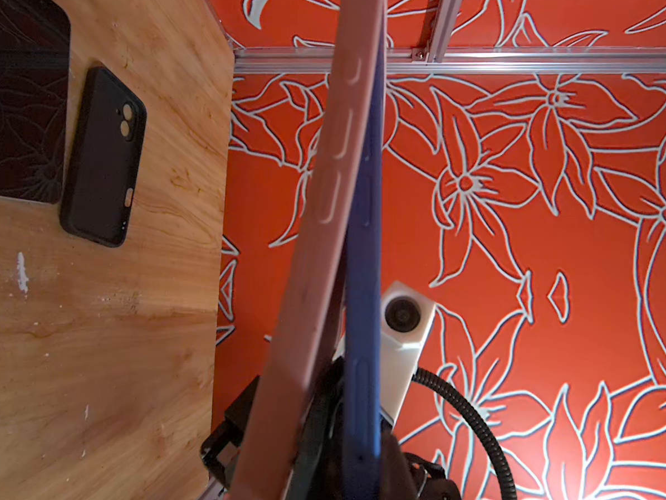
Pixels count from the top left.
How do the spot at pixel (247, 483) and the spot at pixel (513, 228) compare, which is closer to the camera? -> the spot at pixel (247, 483)
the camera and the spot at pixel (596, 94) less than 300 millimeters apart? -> no
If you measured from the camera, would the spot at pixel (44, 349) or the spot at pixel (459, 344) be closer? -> the spot at pixel (44, 349)
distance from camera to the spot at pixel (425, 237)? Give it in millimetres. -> roughly 718 millimeters
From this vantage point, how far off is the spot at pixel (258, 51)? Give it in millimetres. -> roughly 759 millimeters
